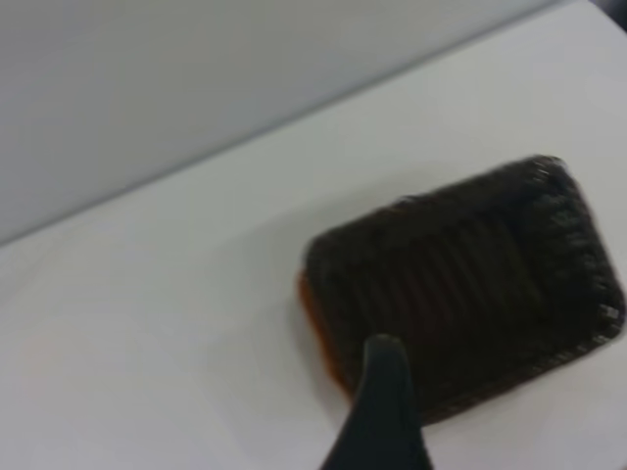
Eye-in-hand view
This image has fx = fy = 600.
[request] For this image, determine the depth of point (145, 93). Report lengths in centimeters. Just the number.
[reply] 70.8
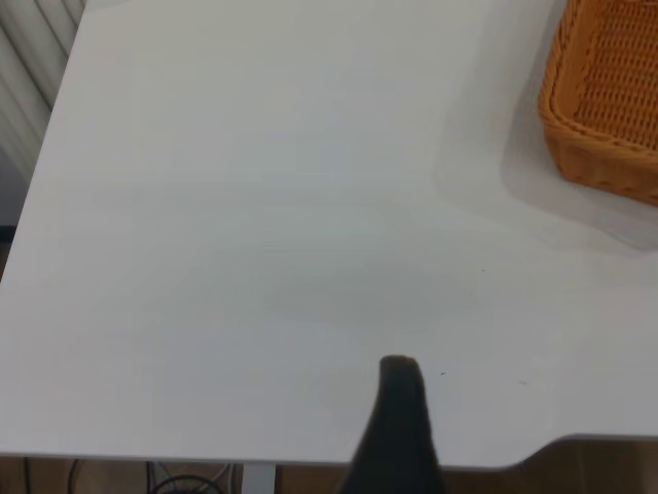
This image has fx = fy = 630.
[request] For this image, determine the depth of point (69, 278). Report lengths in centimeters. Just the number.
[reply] 54.1
